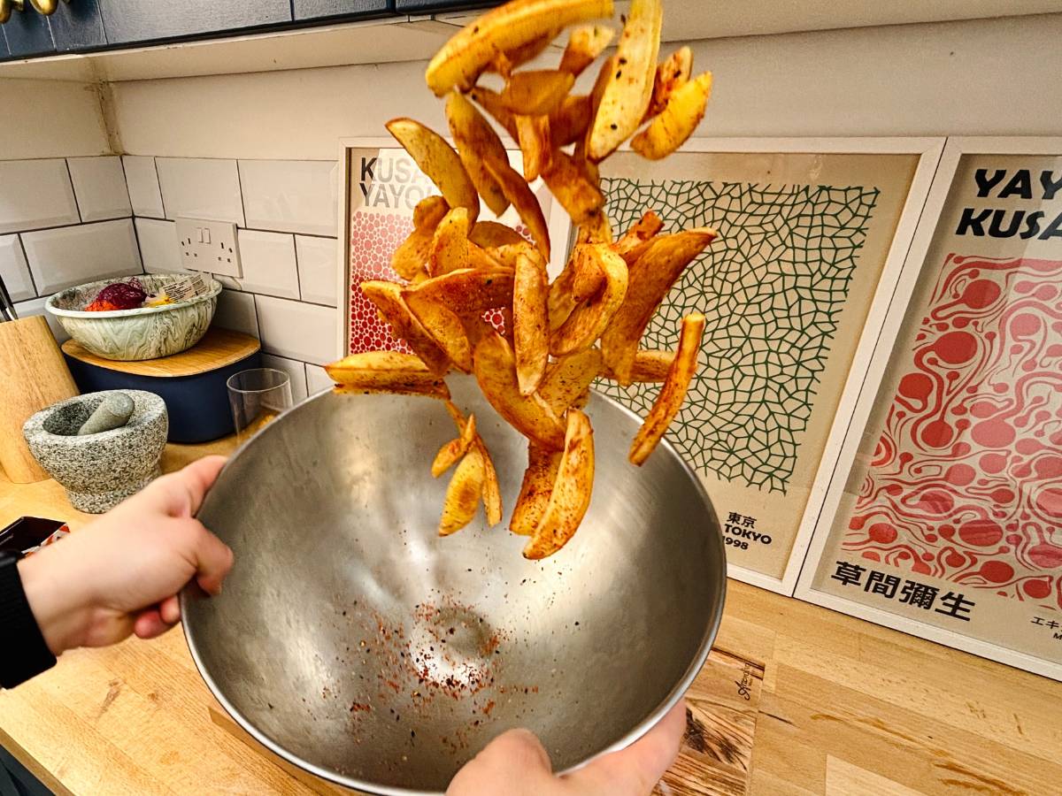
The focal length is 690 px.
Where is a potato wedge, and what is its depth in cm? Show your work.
Position in the image: (648, 295)
Opposite edges: (606, 366), (686, 229)
Span in pixels = sqrt((686 - 606)**2 + (366 - 229)**2) = 159 px
Physical span ~ 9.0 cm
Distance from the camera = focal length * physical span / span in pixels = 690 * 9.0 / 159 = 39.1 cm
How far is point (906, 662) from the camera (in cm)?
67.0
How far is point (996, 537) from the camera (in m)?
0.644
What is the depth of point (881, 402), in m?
0.657
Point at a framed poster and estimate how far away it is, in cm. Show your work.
Position in the image: (773, 317)
Opposite edges: (748, 580), (792, 141)
Span in pixels = sqrt((792 - 748)**2 + (580 - 141)**2) = 441 px
Physical span ~ 42.9 cm
Distance from the camera = focal length * physical span / span in pixels = 690 * 42.9 / 441 = 67.1 cm
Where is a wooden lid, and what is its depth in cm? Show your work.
Position in the image: (181, 362)
Opposite edges: (65, 354), (260, 347)
Span in pixels = sqrt((260 - 65)**2 + (354 - 347)**2) = 195 px
Physical span ~ 26.1 cm
Distance from the camera = focal length * physical span / span in pixels = 690 * 26.1 / 195 = 92.4 cm
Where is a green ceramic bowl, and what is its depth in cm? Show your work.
Position in the image: (134, 323)
Opposite edges: (59, 320), (212, 317)
Span in pixels = sqrt((212 - 59)**2 + (320 - 317)**2) = 153 px
Physical span ~ 19.3 cm
Distance from the camera = focal length * physical span / span in pixels = 690 * 19.3 / 153 = 87.0 cm
